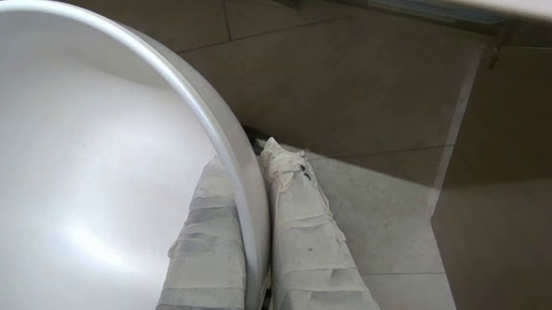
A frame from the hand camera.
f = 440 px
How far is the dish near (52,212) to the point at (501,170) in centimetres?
68.9

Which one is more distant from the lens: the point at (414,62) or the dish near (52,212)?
point at (414,62)

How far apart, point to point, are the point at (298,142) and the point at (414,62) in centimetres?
32.9

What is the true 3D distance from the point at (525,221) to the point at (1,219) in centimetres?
58.5

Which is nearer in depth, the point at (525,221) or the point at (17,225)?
point at (17,225)

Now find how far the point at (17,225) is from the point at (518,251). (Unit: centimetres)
57.7

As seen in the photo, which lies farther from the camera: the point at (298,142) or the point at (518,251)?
point at (298,142)

